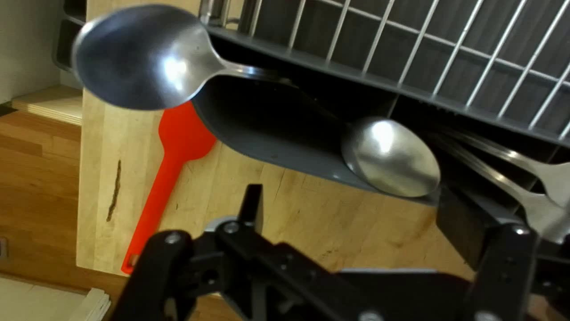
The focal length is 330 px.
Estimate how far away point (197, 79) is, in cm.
14.6
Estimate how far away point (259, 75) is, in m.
0.170
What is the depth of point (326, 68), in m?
0.157
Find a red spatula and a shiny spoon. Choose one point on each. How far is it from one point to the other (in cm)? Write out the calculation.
Red spatula: at (187, 138), depth: about 32.3 cm
Shiny spoon: at (388, 157), depth: about 16.7 cm
Offset in the image plane: about 15.2 cm
Depth offset = 32.3 - 16.7 = 15.6 cm
Distance = sqrt(offset in the image plane^2 + depth offset^2) = sqrt(15.2^2 + 15.6^2) = 21.8 cm
